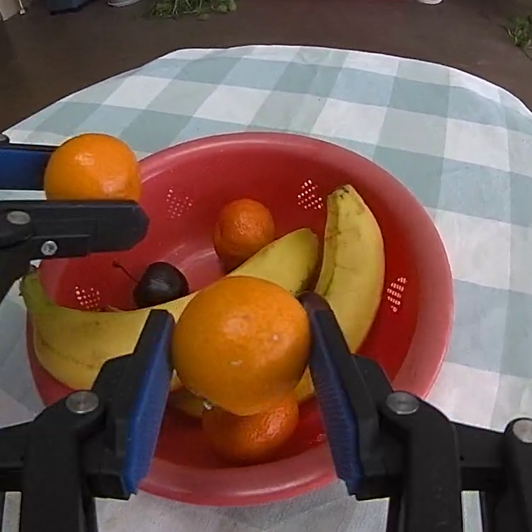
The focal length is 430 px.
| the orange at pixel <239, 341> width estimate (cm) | 3.5 |
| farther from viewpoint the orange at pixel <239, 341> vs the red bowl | red bowl |
